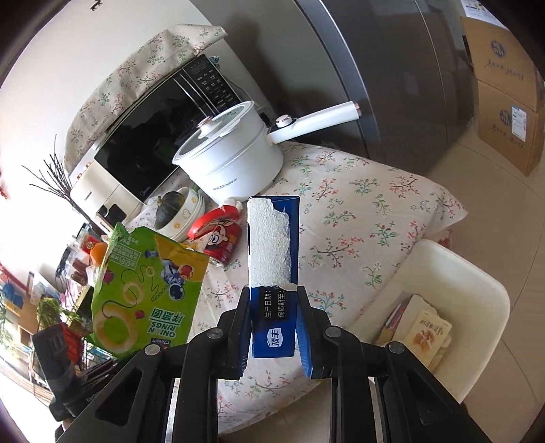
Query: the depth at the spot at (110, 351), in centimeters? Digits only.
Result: 17.6
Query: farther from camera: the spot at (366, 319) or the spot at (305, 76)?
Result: spot at (305, 76)
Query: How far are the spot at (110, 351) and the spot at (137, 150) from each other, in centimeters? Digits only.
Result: 54.7
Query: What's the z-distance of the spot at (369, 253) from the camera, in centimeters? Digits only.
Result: 27.0
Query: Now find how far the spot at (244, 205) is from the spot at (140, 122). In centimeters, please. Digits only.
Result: 40.6
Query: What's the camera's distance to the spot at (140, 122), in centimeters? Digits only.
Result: 44.0
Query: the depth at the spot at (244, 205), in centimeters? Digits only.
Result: 48.6
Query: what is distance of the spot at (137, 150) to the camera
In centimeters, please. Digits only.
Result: 48.4
